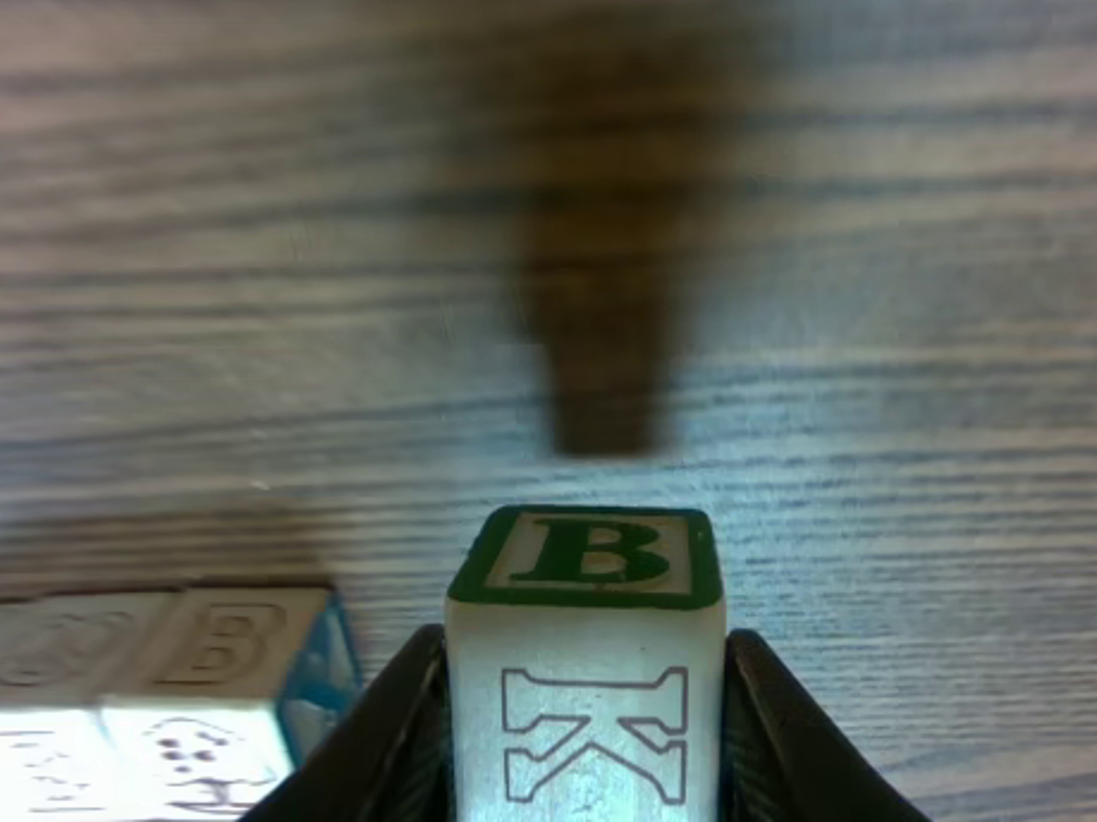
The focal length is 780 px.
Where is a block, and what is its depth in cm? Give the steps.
Pixel: (584, 608)
Endpoints: (450, 664), (722, 664)
Size in pixels = 722 - 450 = 272 px
Real size ≈ 2.9 cm
Depth = focal length · real size / size in pixels = 780 · 2.9 / 272 = 8.3 cm
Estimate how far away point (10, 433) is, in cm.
13.8
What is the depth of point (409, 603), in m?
0.149
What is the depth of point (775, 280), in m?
0.117
